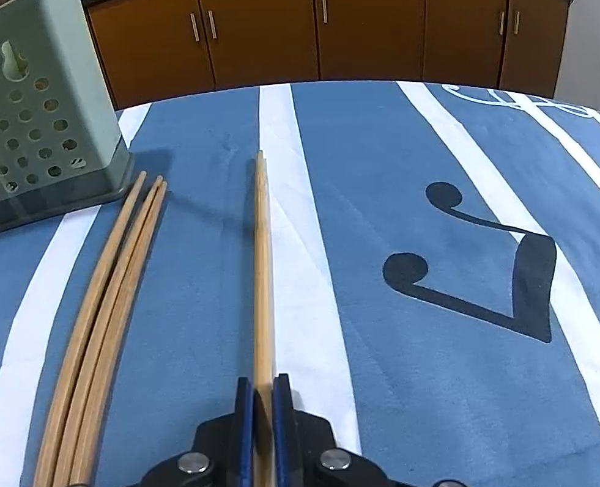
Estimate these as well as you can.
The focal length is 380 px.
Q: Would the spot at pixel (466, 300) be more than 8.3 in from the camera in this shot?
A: No
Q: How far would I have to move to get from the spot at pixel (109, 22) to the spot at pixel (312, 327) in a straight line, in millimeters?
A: 1337
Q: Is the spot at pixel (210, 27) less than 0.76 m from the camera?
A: No
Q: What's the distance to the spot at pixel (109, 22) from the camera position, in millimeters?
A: 1001
